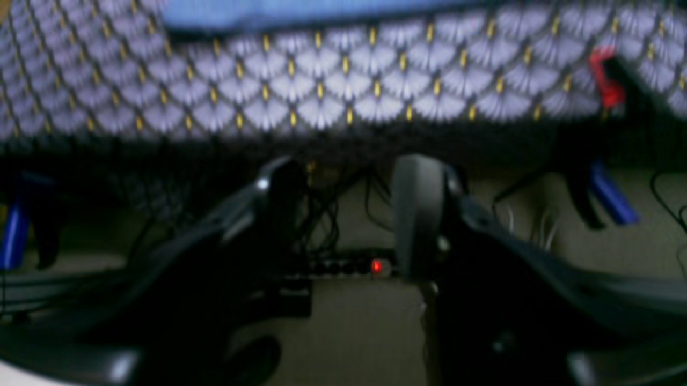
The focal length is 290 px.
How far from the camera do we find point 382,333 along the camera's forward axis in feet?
3.028

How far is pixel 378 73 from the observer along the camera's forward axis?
0.657 feet

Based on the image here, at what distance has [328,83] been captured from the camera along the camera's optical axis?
0.669ft

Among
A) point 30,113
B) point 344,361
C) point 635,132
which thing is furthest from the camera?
point 344,361

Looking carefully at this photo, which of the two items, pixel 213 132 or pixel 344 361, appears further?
pixel 344 361

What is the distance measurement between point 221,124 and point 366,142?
0.343 feet

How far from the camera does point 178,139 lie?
0.214m

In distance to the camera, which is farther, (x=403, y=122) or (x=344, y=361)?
(x=344, y=361)

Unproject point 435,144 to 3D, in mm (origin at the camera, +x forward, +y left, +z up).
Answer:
(210, -62, 37)

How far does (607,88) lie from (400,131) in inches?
5.17

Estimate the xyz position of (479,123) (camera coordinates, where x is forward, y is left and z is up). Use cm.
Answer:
(19.0, -8.5, 4.8)

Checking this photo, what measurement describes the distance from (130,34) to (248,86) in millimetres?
115

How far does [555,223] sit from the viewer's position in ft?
2.975

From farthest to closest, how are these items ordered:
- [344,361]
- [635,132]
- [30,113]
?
[344,361] > [30,113] > [635,132]

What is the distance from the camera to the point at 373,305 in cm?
93.9

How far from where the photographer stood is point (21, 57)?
0.240 m

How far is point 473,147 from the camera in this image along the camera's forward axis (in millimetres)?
213

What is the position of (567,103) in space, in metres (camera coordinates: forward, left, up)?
(0.183, -0.138, 0.059)

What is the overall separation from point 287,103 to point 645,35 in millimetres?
238

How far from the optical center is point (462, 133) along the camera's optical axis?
199 millimetres

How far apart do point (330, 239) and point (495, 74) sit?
84.0 cm

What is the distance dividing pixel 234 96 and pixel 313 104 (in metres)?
0.060
